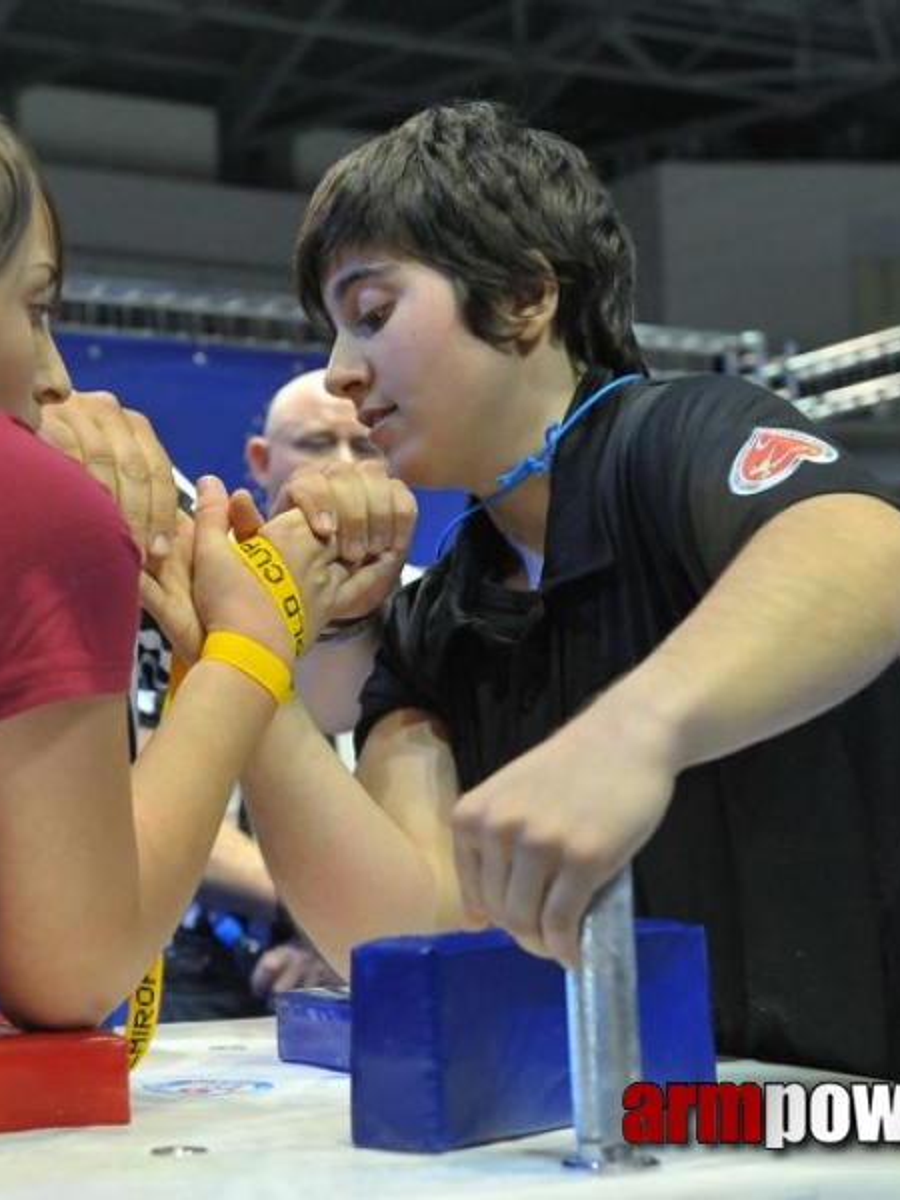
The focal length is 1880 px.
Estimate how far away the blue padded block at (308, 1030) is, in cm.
116.0
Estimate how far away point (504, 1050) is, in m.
0.853
